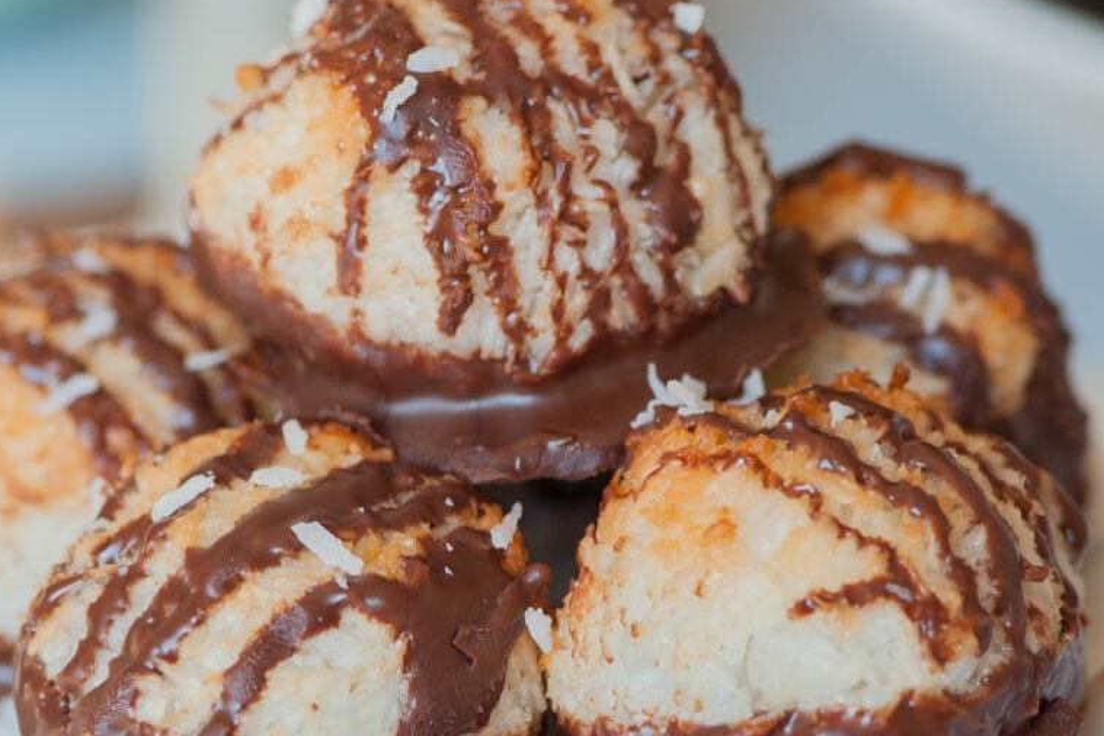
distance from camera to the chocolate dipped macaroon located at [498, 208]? 34.6 centimetres
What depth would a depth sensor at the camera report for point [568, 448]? 35.0 centimetres
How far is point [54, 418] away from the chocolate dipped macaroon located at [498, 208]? 4.4 centimetres
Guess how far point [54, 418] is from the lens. 36.4 centimetres
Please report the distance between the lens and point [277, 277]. 35.3 centimetres
